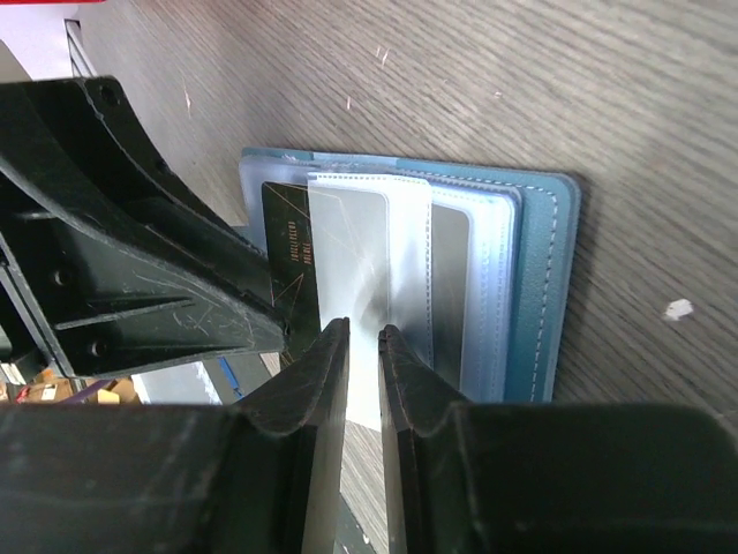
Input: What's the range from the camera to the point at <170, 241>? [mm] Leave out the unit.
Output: 154
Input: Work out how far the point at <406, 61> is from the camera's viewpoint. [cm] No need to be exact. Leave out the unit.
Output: 13
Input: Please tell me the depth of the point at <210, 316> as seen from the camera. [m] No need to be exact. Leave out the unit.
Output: 0.16
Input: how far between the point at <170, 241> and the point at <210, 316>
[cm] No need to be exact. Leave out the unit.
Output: 3
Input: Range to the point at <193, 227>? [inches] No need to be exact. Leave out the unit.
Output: 7
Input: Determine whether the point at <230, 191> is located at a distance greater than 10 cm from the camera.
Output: Yes
